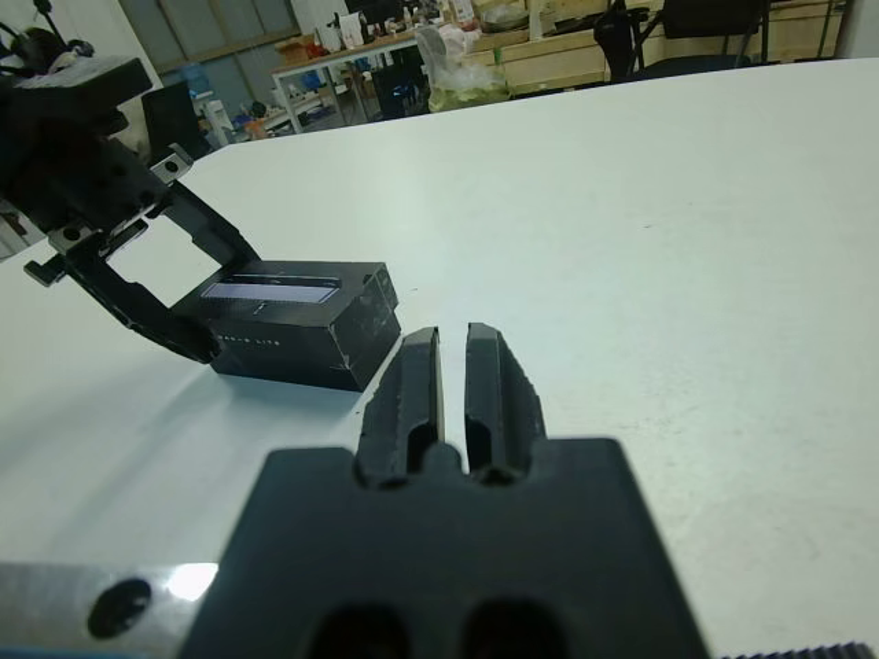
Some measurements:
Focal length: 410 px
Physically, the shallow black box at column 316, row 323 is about 10.3 cm in length.
